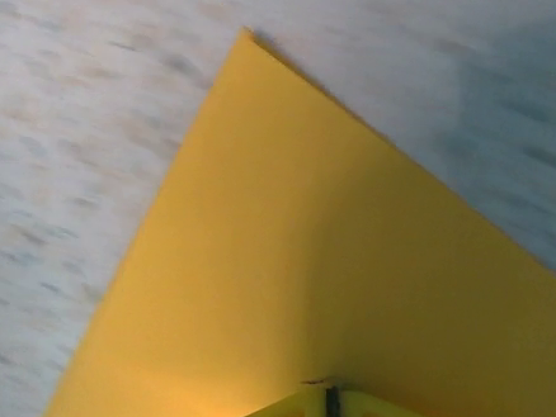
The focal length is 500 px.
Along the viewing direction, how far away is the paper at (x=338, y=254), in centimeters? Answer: Close to 8.7 centimeters.
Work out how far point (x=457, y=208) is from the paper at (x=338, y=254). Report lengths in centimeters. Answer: Around 2.2 centimeters, point to point.
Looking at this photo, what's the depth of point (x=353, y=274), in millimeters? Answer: 86 millimeters.
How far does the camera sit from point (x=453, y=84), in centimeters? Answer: It's 7.3 centimeters away.
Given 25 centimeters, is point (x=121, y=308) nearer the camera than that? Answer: yes
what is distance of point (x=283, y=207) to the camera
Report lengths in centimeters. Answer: About 9.0 centimeters from the camera.
